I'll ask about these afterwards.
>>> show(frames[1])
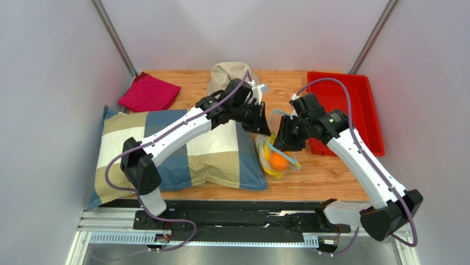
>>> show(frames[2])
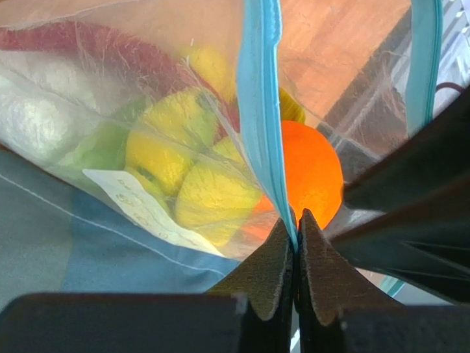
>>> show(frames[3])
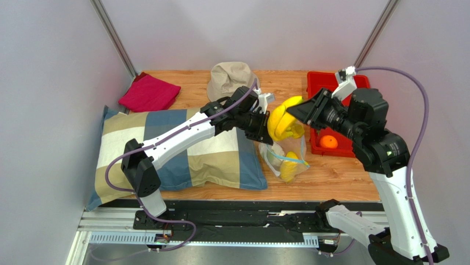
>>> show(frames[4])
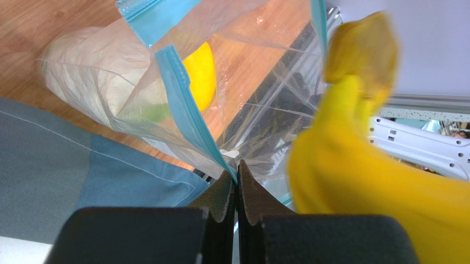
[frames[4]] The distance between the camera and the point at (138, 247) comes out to 3.0 cm.
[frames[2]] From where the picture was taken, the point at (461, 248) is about 13.8 cm away.
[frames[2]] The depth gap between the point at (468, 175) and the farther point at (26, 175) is 13.3 cm.
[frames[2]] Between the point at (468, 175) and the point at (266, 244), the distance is 7.0 cm.
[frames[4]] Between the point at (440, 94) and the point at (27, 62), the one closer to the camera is the point at (27, 62).
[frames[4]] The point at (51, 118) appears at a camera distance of 21.2 cm.
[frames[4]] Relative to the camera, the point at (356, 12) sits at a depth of 56.8 cm.
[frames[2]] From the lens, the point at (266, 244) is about 10.9 cm away.
